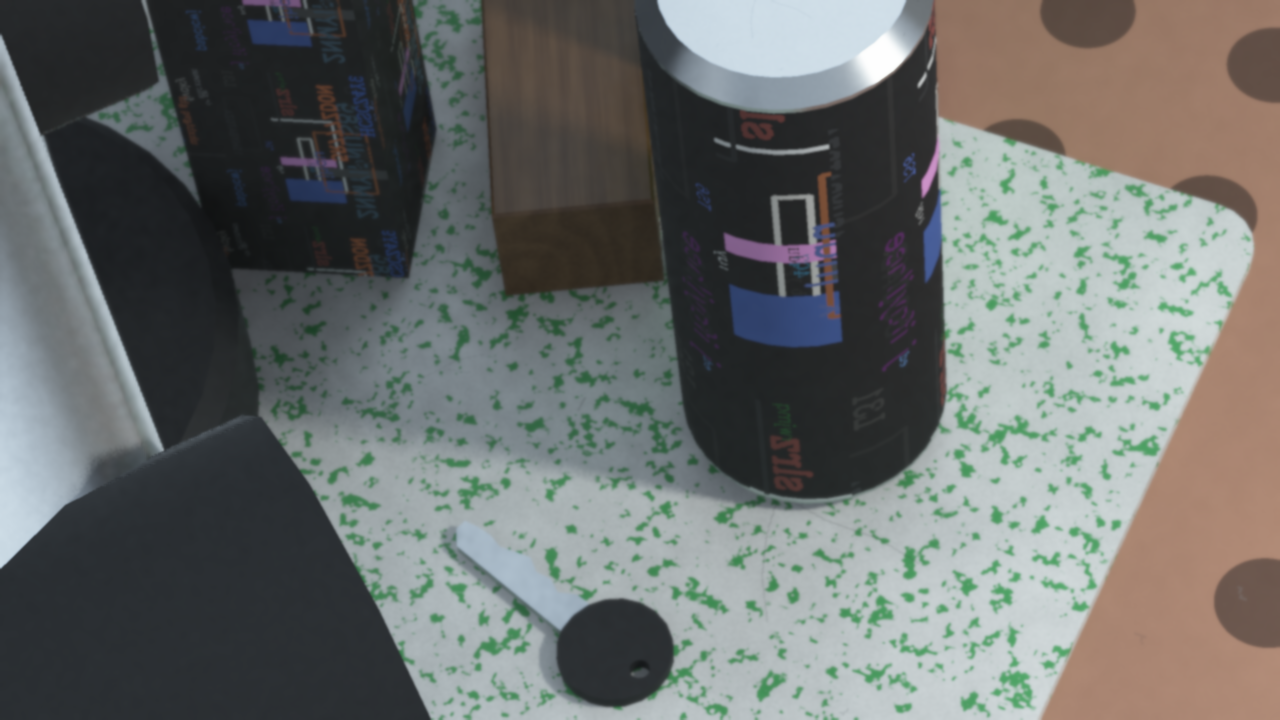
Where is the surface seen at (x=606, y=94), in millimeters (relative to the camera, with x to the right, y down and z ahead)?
(-7, -54, 867)

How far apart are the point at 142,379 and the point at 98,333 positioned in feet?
0.70

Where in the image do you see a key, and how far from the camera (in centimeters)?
[583, 628], 82.4 centimeters

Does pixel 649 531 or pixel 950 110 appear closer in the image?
pixel 649 531

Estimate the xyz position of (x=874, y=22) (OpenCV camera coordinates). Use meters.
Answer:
(0.041, -0.059, 0.736)

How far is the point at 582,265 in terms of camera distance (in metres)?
0.87

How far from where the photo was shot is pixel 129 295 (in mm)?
839

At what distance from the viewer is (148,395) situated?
0.82m

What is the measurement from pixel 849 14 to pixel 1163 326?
149 millimetres

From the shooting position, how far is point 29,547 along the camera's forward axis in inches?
22.82

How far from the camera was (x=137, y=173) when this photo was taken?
856mm

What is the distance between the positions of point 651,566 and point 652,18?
5.37 inches

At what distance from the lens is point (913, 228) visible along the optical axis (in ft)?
2.55

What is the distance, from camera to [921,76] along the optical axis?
747 millimetres

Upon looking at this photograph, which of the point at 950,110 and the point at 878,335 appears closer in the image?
the point at 878,335

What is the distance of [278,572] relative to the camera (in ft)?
1.86

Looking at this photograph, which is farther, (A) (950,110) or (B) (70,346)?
(A) (950,110)

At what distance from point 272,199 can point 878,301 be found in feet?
0.47
